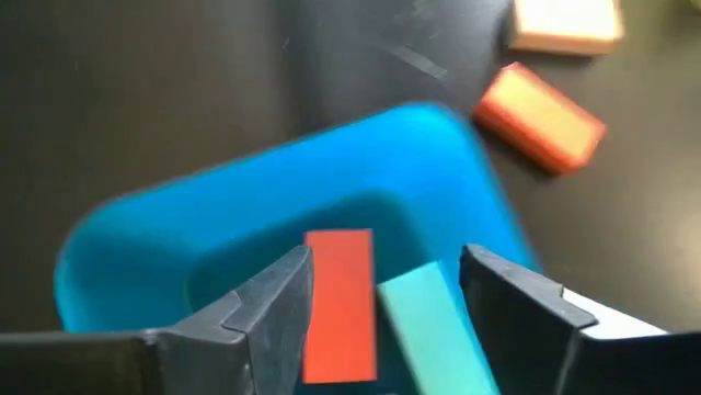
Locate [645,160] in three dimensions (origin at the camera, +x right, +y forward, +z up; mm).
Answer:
(162, 199, 21)

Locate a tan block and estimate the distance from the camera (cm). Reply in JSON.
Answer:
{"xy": [569, 25], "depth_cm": 19.6}

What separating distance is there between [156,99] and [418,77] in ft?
0.439

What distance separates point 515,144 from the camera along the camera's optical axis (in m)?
0.190

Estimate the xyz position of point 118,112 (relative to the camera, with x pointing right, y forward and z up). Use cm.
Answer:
(-11.3, 16.8, 4.0)

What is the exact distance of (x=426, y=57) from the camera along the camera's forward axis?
7.75 inches

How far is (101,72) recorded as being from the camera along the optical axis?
17.1cm

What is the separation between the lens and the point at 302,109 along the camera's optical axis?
7.08 inches

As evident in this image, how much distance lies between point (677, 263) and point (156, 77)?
28.4cm

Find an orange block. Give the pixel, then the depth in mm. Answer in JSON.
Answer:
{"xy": [537, 117], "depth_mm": 177}

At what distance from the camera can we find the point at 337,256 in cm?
14.1

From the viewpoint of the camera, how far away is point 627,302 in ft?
0.585

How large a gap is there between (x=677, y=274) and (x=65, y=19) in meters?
0.338

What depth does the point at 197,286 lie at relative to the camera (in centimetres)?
15.1

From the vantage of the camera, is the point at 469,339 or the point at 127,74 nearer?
the point at 469,339

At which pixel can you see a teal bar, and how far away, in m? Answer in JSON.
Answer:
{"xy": [429, 330], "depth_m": 0.142}

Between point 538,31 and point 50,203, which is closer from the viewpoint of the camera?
point 50,203

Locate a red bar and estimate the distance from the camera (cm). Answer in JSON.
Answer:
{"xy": [337, 302], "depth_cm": 13.8}

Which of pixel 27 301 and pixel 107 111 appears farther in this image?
pixel 107 111

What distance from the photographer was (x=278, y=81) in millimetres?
182

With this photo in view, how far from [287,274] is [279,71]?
13.3cm
